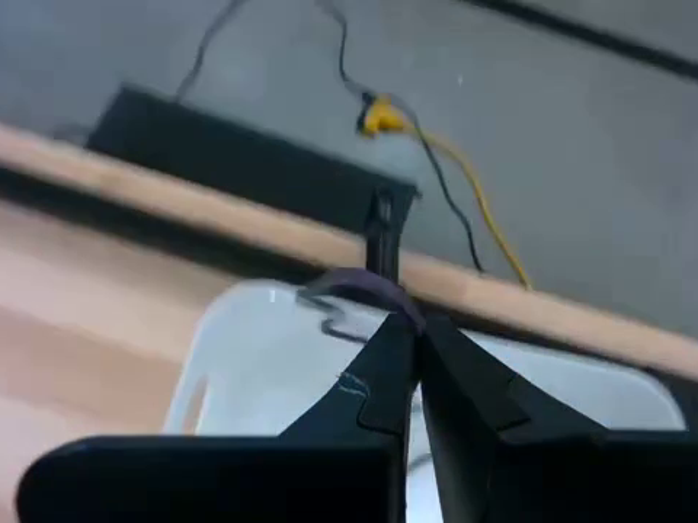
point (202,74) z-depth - 4 ft
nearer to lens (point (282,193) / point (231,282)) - point (231,282)
